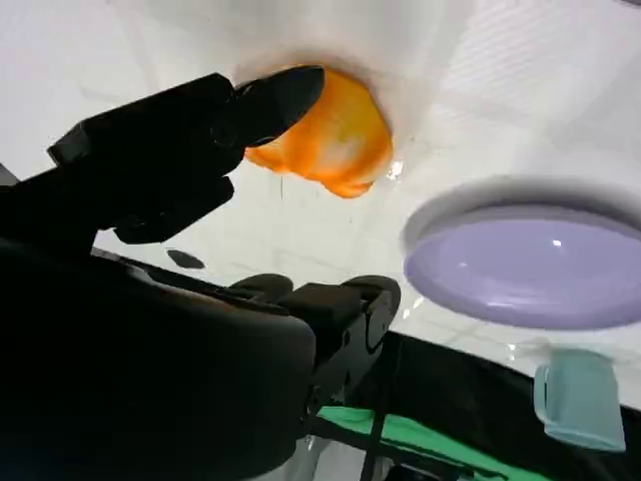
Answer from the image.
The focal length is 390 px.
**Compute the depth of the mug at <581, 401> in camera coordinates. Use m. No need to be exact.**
0.44 metres

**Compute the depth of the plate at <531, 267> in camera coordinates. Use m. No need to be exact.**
0.33 metres

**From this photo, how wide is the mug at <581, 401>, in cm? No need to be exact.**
9 centimetres

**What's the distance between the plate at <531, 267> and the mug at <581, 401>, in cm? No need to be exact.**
22 centimetres

